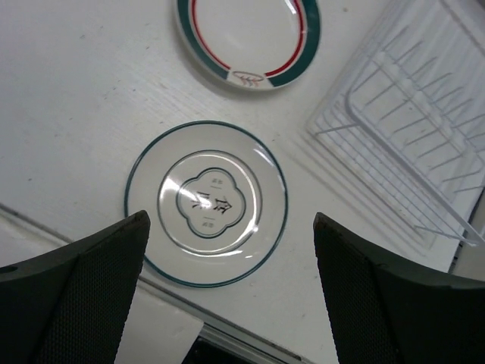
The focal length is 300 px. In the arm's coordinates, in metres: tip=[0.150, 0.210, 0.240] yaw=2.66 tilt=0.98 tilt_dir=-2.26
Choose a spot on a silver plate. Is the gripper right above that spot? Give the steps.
Silver plate: pixel (229, 224)
Spot straight below the gripper: (184, 210)
Offset right in the picture ≈ 0.059 m
Offset up in the picture ≈ -0.018 m
Picture right, in the arm's axes = (cos(yaw), sin(yaw)) = (cos(2.66), sin(2.66)) = (-0.886, 0.463)
Picture up, in the arm's axes = (-sin(yaw), cos(yaw)) = (-0.463, -0.886)
Move = offset right × picture right + offset up × picture up = 0.059 × (-0.886, 0.463) + (-0.018) × (-0.463, -0.886) = (-0.044, 0.043) m
Target = tip + move = (0.150, 0.210) + (-0.044, 0.043) = (0.106, 0.253) m
Length of the move = √((-0.044)² + 0.043²) = 0.062 m
Lined up (within 0.02 m)? 0.062 ≥ 0.02, so no
